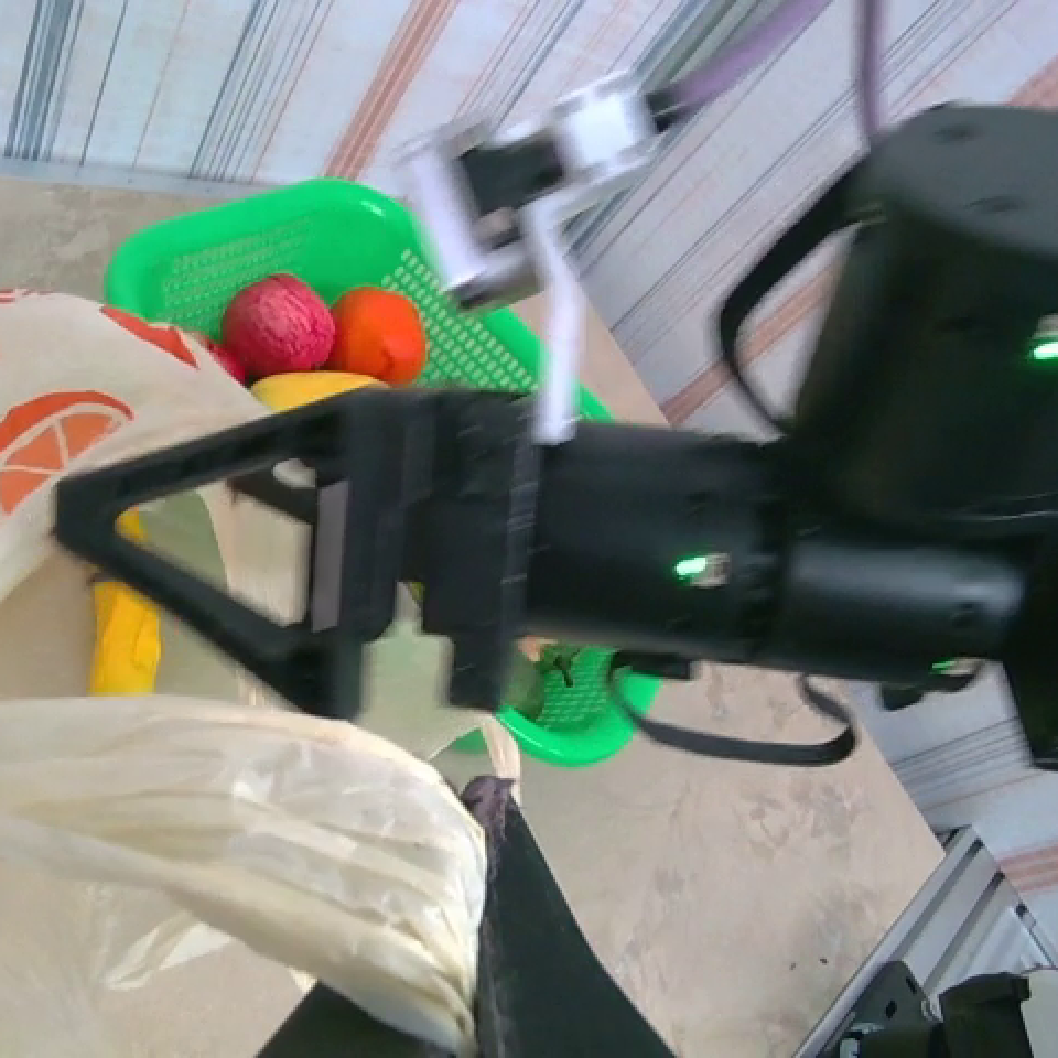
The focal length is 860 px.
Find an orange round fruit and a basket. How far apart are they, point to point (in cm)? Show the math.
Orange round fruit: at (380, 340), depth: about 56.8 cm
Basket: at (331, 232), depth: about 59.0 cm
Difference across the image: about 8.7 cm
Depth difference = 59.0 - 56.8 = 2.2 cm
Distance = sqrt(difference across the image^2 + depth difference^2) = sqrt(8.7^2 + 2.2^2) = 9.0 cm
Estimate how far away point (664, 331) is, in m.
0.903
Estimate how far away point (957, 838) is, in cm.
74.6
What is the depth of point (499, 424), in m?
0.170
